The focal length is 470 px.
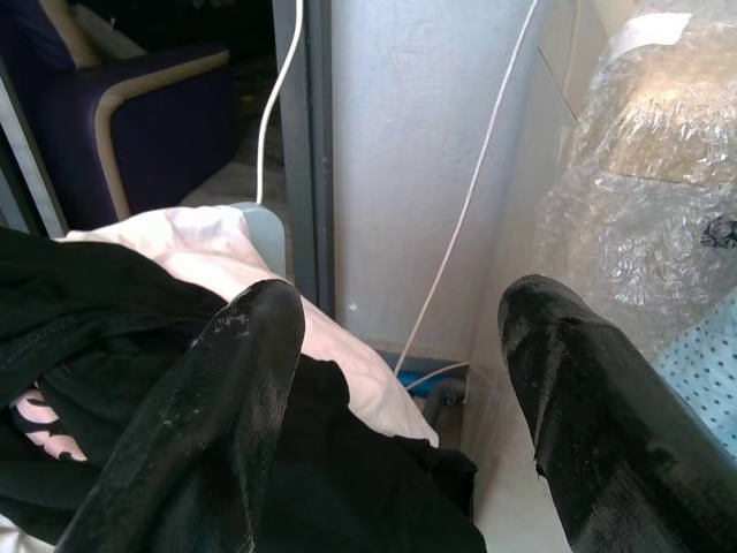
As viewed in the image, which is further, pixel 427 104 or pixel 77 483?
pixel 427 104

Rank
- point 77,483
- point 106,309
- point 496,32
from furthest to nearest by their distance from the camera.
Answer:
point 496,32, point 106,309, point 77,483

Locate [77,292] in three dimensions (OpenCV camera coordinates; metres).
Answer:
(-0.164, 0.009, 0.255)

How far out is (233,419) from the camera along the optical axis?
6.0 cm

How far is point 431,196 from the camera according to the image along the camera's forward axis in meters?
0.883

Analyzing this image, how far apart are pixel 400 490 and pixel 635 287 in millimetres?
183

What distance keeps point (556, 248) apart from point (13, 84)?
1.236 metres

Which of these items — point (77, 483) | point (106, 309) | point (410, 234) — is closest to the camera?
point (77, 483)

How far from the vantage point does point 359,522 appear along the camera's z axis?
8.00 inches

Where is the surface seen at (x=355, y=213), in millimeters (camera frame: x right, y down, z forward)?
(-41, -124, 927)

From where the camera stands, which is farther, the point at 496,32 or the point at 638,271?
the point at 496,32

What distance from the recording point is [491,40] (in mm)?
735

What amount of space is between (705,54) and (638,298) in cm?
13.5

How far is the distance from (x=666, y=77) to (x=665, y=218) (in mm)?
73

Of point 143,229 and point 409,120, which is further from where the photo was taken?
point 409,120

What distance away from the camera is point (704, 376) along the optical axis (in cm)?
27.9

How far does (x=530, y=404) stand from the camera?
0.086m

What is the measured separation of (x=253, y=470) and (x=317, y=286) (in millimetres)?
905

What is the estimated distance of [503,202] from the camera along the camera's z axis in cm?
85.9

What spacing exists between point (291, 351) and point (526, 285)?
0.050m

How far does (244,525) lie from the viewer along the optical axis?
0.067m

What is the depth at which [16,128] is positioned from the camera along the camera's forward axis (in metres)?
1.002

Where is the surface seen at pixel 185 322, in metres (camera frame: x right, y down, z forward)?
(-0.101, 0.024, 0.249)
